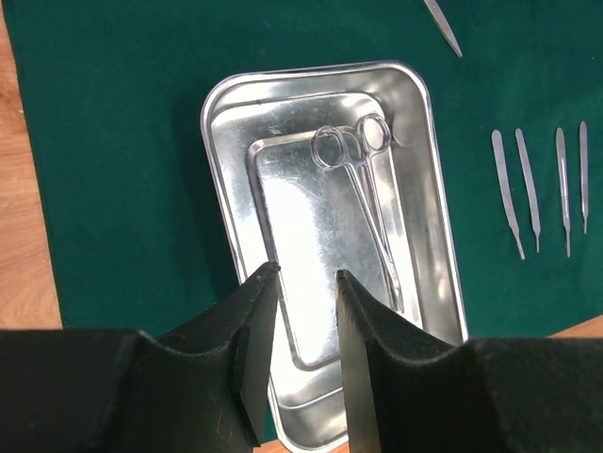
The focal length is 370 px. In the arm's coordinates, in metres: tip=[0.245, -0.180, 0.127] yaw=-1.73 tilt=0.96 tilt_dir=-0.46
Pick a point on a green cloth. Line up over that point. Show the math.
Green cloth: at (118, 75)
Spot straight below the gripper: (243, 259)
Offset right in the picture ≈ -0.082 m
Offset up in the picture ≈ 0.111 m
Picture right, in the arm's axes = (cos(yaw), sin(yaw)) = (cos(-1.73), sin(-1.73)) = (-0.159, -0.987)
Picture up, in the arm's axes = (-sin(yaw), cos(yaw)) = (0.987, -0.159)
Move = offset right × picture right + offset up × picture up = -0.082 × (-0.159, -0.987) + 0.111 × (0.987, -0.159) = (0.123, 0.063) m
New position = tip + move = (0.245, -0.180) + (0.123, 0.063) = (0.368, -0.117) m
Distance to move = √(0.123² + 0.063²) = 0.138 m
Lined up before the move (within 0.02 m)? 0.138 ≥ 0.02, so no
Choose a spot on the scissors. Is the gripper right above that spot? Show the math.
Scissors: at (354, 165)
Spot straight below the gripper: (243, 259)
Offset right in the picture ≈ 0.084 m
Offset up in the picture ≈ 0.072 m
Picture right, in the arm's axes = (cos(yaw), sin(yaw)) = (cos(-1.73), sin(-1.73)) = (-0.159, -0.987)
Picture up, in the arm's axes = (-sin(yaw), cos(yaw)) = (0.987, -0.159)
Move = offset right × picture right + offset up × picture up = 0.084 × (-0.159, -0.987) + 0.072 × (0.987, -0.159) = (0.058, -0.094) m
New position = tip + move = (0.245, -0.180) + (0.058, -0.094) = (0.303, -0.274) m
Distance to move = √(0.058² + (-0.094)²) = 0.110 m
Lined up (within 0.02 m)? 0.110 ≥ 0.02, so no
